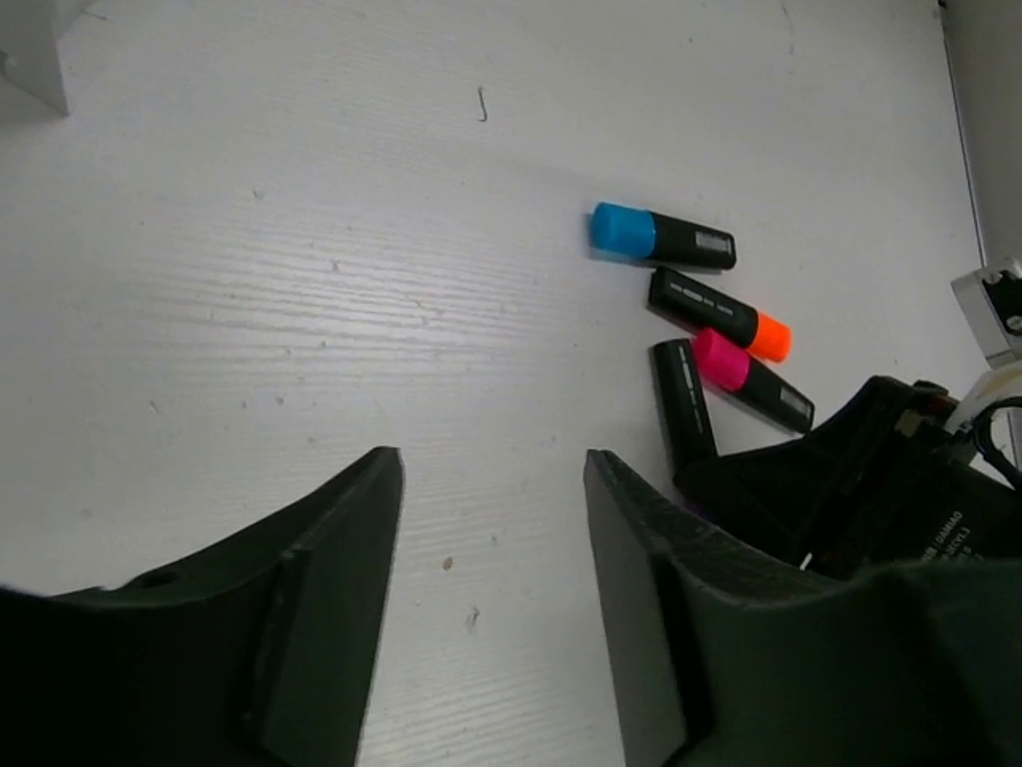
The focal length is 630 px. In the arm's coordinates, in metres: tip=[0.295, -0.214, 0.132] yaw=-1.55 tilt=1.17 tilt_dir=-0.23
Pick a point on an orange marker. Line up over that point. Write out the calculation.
Orange marker: pixel (719, 313)
Where the gripper would land: (345, 487)
Error right in the picture ≈ 0.206 m
Error up in the picture ≈ 0.105 m
Picture right, in the arm's axes = (cos(yaw), sin(yaw)) = (cos(-1.55), sin(-1.55)) = (0.021, -1.000)
Picture up, in the arm's axes = (-sin(yaw), cos(yaw)) = (1.000, 0.021)
Move = error right · picture right + error up · picture up = 0.206 · (0.021, -1.000) + 0.105 · (1.000, 0.021) = (0.109, -0.204) m
New position = tip + move = (0.295, -0.214) + (0.109, -0.204) = (0.404, -0.418) m
Distance to move = √(0.109² + (-0.204)²) = 0.231 m
Lined up before the move (within 0.02 m)? 0.231 ≥ 0.02, so no
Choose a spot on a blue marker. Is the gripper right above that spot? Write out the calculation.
Blue marker: pixel (658, 235)
Where the gripper would land: (345, 487)
Error right in the picture ≈ 0.159 m
Error up in the picture ≈ 0.141 m
Picture right, in the arm's axes = (cos(yaw), sin(yaw)) = (cos(-1.55), sin(-1.55)) = (0.021, -1.000)
Picture up, in the arm's axes = (-sin(yaw), cos(yaw)) = (1.000, 0.021)
Move = error right · picture right + error up · picture up = 0.159 · (0.021, -1.000) + 0.141 · (1.000, 0.021) = (0.144, -0.156) m
New position = tip + move = (0.295, -0.214) + (0.144, -0.156) = (0.439, -0.370) m
Distance to move = √(0.144² + (-0.156)²) = 0.212 m
Lined up (within 0.02 m)? 0.212 ≥ 0.02, so no
